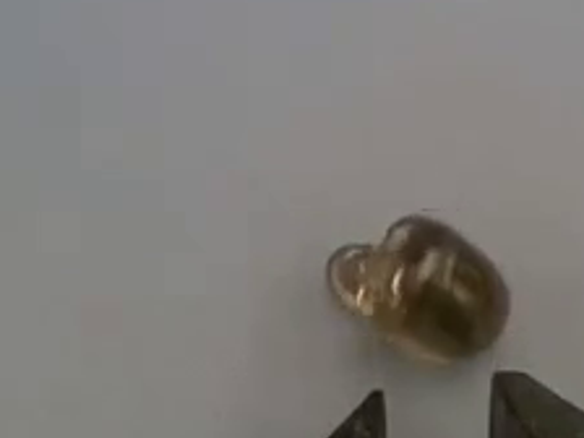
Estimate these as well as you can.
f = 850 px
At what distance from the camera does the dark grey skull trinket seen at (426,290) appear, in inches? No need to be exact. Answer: Roughly 4 inches from the viewpoint.
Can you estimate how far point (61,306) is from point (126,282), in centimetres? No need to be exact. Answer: Close to 1 centimetre.
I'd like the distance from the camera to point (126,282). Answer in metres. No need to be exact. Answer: Around 0.13 metres.
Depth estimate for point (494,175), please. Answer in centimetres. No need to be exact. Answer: Close to 13 centimetres.
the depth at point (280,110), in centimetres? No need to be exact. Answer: 14 centimetres.
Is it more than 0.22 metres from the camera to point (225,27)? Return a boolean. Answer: False
